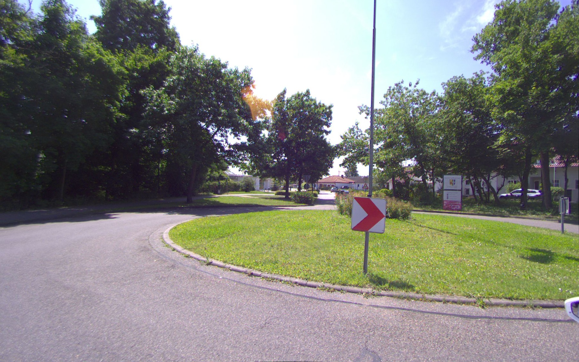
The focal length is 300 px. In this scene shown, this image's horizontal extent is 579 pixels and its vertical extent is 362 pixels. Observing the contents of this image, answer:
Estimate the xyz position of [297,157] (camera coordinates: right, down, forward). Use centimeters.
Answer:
(60, -284, 3355)

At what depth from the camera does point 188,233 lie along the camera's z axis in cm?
751

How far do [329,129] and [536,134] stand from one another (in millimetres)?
19997

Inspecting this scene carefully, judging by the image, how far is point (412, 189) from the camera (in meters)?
30.2

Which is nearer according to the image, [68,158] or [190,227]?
[190,227]

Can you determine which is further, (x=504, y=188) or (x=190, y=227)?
(x=504, y=188)

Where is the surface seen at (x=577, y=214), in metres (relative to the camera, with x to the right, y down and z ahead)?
(16.35, 1.75, 16.99)

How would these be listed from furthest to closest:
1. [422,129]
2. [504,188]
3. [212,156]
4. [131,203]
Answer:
[504,188], [422,129], [212,156], [131,203]

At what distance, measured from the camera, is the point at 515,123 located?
756 inches

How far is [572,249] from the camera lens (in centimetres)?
652

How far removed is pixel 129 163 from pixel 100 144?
7.99 metres

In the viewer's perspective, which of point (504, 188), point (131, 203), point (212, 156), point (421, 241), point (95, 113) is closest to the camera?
point (421, 241)

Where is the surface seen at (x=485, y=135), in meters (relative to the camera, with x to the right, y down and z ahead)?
(15.60, -3.70, 23.95)

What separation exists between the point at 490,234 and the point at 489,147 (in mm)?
18902

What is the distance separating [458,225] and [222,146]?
16112 millimetres

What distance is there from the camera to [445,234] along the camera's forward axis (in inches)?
297

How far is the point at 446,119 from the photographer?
22756mm

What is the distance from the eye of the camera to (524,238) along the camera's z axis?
23.6 feet

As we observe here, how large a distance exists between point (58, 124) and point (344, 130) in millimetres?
26063

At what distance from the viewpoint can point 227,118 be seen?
17.2 m

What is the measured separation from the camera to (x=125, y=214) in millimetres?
13133

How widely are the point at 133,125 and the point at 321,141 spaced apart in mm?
18987

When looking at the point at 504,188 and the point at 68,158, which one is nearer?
the point at 68,158
